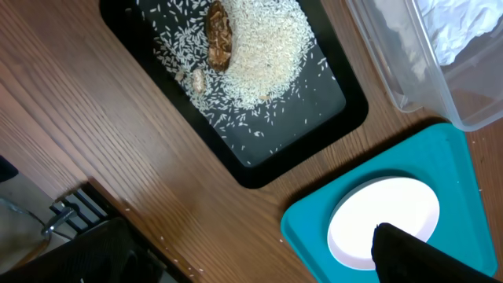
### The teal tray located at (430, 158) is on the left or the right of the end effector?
right

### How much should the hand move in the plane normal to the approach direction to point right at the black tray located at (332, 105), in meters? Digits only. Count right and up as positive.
[+0.106, -0.033]

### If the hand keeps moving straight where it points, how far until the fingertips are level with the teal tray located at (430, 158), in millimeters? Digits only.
268

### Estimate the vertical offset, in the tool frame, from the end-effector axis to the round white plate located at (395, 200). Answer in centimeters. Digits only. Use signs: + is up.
-18.8

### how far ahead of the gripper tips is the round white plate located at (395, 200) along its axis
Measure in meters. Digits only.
0.250

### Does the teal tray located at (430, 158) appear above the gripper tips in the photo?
yes

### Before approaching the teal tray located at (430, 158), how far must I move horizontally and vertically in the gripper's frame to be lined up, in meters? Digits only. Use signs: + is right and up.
[+0.273, -0.121]

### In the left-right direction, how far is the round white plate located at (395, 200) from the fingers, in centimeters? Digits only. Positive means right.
+22.7

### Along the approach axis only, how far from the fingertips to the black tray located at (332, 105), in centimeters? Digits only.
25.3

